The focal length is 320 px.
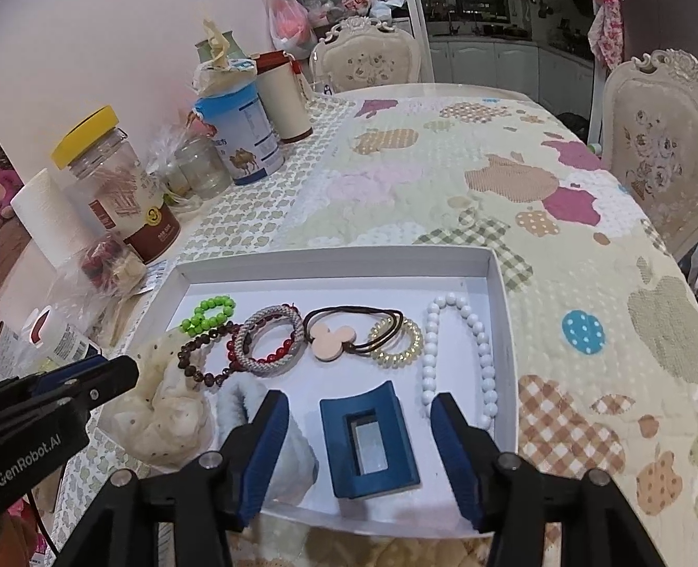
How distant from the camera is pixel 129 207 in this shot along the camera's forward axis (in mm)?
377

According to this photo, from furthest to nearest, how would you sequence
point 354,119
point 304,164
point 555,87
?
point 555,87, point 354,119, point 304,164

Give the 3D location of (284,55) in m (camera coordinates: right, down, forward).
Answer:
(-0.119, -0.424, 0.469)

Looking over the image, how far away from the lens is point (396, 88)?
74.4cm

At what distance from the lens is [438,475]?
0.16m

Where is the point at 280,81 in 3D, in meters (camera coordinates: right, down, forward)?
(-0.125, -0.371, 0.489)

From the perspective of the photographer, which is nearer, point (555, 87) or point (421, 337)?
point (421, 337)

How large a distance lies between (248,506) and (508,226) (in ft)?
1.05

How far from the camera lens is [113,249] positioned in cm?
35.1

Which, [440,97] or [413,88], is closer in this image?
[440,97]

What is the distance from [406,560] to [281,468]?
95 mm

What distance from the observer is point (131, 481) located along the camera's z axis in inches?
2.26

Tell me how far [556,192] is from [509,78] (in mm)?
3046

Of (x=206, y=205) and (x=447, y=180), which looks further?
(x=206, y=205)

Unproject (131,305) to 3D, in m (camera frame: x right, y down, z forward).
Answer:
(-0.303, 0.022, 0.369)

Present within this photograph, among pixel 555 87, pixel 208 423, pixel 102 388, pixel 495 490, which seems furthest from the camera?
pixel 555 87

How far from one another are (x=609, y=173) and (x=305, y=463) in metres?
0.52

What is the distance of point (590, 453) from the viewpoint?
0.463 feet

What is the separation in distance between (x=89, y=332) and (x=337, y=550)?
1.340ft

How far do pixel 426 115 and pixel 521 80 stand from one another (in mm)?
2850

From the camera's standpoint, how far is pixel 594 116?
52.45 inches

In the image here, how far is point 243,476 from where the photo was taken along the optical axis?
0.07m

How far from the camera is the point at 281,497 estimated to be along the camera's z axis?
0.15 metres
